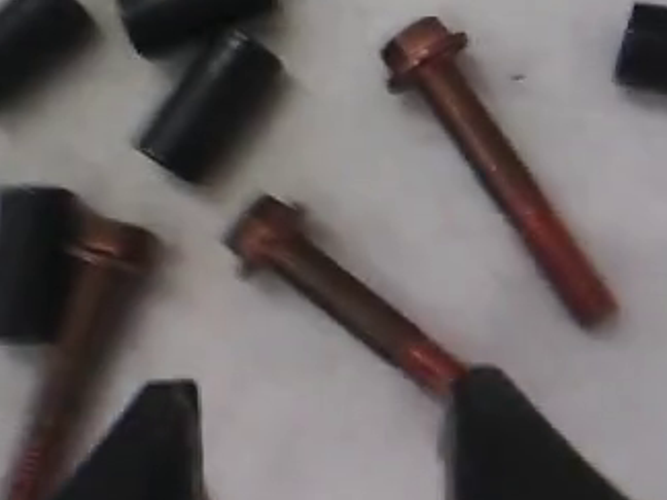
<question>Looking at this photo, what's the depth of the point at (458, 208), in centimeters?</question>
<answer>21 centimetres.</answer>
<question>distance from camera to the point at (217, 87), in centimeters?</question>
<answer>20 centimetres.</answer>
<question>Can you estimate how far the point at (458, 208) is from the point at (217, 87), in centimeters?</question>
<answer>6 centimetres.</answer>
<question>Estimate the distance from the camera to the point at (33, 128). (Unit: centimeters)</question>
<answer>23 centimetres.</answer>
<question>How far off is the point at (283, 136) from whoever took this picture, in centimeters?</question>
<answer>22 centimetres.</answer>
